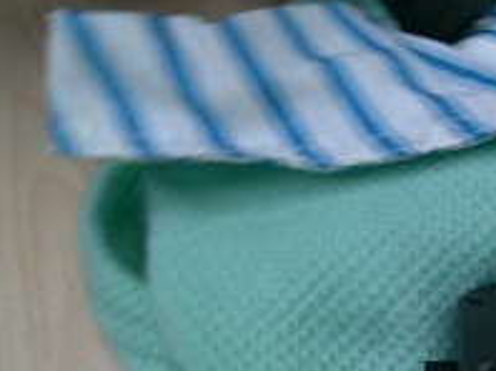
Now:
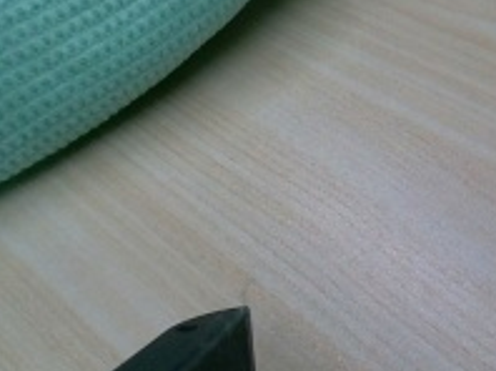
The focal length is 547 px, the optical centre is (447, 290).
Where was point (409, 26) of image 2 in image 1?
out of view
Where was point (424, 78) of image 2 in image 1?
out of view
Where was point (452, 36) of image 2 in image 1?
out of view
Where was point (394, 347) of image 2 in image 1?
out of view
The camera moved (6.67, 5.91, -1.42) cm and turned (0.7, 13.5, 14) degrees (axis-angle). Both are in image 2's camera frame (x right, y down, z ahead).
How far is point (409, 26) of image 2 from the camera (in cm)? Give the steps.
In image 1: out of view, so can't triangulate
Depth ≈ 14.9 cm
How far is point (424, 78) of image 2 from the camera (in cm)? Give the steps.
In image 1: out of view, so can't triangulate
Depth ≈ 14.0 cm
